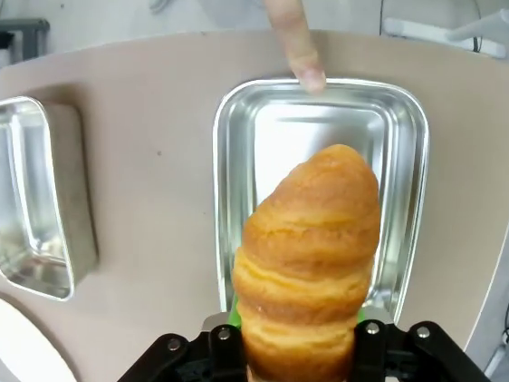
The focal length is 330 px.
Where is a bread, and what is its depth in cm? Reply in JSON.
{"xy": [302, 264], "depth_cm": 9.4}
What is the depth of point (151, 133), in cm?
24.9
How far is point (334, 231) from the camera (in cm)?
9.5
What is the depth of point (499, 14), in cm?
54.7
